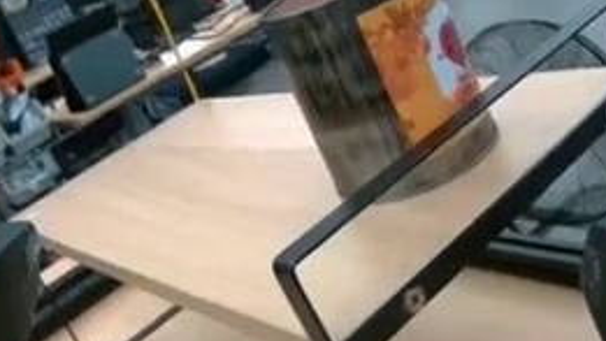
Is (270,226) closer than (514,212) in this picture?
No

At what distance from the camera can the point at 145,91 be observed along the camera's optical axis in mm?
2313

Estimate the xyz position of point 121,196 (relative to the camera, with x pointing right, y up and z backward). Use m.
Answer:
(-0.123, -0.017, -0.498)

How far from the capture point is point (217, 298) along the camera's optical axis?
0.305 m

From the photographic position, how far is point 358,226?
12.17 inches

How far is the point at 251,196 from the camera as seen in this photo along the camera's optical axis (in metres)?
0.396

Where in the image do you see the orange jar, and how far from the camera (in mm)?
(381,73), 300 mm

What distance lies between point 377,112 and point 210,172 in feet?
0.581

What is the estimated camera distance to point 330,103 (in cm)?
31.1

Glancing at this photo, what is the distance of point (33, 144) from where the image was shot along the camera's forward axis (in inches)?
87.28

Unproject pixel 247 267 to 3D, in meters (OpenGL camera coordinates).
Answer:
(-0.024, -0.041, -0.321)

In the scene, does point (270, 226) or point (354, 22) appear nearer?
point (354, 22)

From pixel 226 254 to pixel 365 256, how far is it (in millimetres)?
81

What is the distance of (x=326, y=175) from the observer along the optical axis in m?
0.375

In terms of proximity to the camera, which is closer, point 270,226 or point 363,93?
point 363,93

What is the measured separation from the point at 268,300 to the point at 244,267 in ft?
0.123

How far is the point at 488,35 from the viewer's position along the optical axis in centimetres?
196.6

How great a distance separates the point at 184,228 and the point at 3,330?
30.0 centimetres
